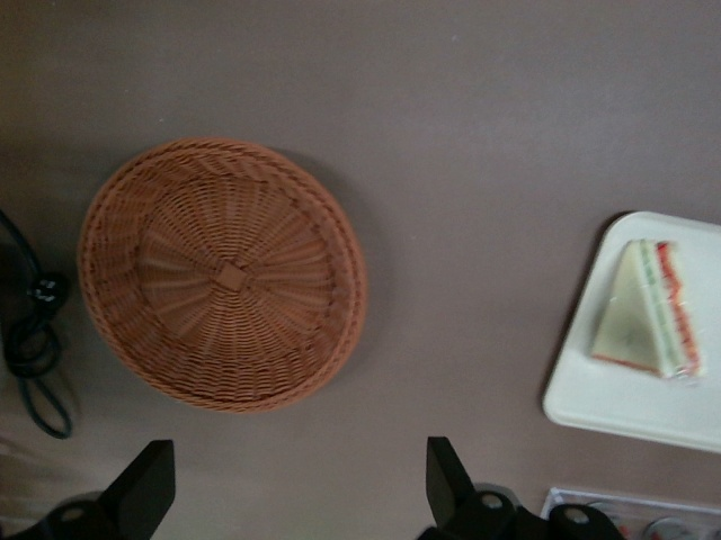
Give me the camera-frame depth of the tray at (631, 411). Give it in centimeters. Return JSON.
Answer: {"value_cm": 52.5}
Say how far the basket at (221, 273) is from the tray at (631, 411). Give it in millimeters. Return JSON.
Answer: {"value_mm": 508}
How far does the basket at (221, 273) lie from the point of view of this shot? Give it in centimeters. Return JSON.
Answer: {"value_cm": 47.1}
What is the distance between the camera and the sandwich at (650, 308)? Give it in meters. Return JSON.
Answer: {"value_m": 0.468}
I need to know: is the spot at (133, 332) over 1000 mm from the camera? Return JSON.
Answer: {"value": false}
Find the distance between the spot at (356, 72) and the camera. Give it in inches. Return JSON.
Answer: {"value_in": 16.8}
